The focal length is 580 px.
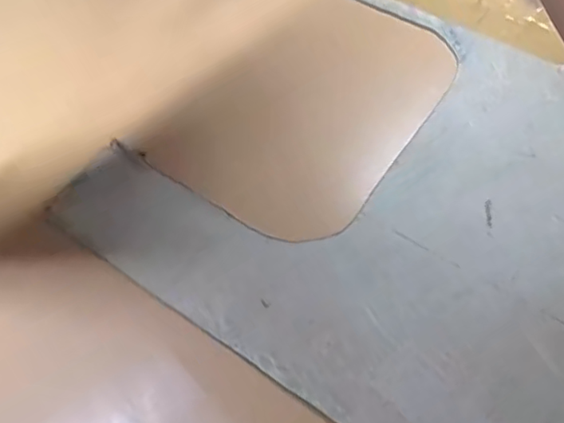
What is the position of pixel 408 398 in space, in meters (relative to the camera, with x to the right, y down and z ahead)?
(0.093, 0.137, 0.421)

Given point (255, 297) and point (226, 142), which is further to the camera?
point (226, 142)

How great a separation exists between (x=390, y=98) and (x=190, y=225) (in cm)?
22.3

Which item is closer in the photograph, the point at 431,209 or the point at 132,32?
the point at 431,209

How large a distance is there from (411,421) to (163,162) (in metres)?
0.324

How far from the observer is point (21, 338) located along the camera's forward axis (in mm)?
509

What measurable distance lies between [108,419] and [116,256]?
13.5 centimetres

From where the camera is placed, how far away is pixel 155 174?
56.3 centimetres

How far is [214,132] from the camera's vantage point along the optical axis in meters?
0.581

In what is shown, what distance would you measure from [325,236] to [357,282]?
5.0 centimetres

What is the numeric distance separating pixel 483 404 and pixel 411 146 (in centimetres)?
23.6

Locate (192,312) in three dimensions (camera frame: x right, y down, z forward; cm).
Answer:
(-7.0, 8.2, 49.3)

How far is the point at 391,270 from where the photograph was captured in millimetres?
471

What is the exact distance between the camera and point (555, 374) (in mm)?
405

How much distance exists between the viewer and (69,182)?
58.1cm

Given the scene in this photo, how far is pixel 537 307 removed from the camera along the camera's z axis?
430 mm

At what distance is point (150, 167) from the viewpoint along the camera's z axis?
0.568m

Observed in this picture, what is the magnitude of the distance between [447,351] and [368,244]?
0.109 m

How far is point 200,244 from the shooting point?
51.9 centimetres

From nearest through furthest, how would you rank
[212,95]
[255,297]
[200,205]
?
[255,297]
[200,205]
[212,95]

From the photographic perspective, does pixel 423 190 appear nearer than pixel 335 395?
No

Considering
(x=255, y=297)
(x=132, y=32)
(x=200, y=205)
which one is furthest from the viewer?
(x=132, y=32)

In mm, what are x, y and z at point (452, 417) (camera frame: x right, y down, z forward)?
(122, 147, 408)
